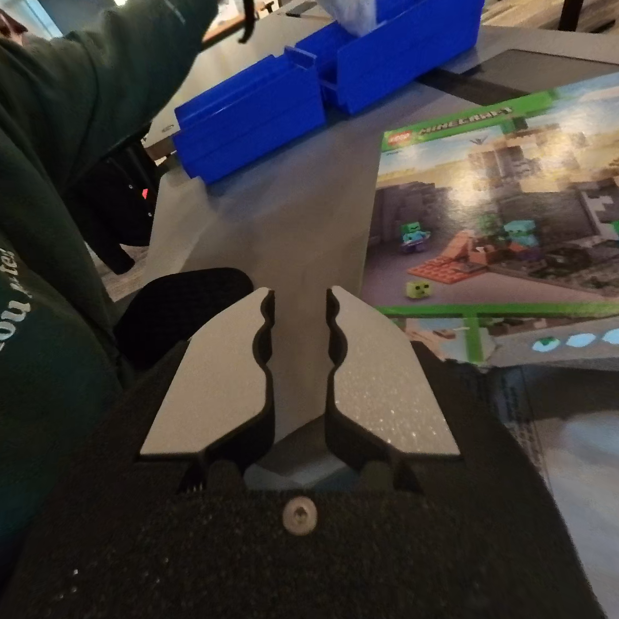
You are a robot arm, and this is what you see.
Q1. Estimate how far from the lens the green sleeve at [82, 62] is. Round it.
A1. 37 cm

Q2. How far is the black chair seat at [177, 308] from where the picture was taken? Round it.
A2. 35 cm

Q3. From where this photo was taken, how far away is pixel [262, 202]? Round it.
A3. 47 cm

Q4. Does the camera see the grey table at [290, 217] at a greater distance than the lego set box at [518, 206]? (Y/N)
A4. Y

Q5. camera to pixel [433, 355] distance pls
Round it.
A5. 9 cm

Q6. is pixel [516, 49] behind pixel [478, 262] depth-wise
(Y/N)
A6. Y

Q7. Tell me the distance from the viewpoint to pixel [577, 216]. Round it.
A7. 16 cm

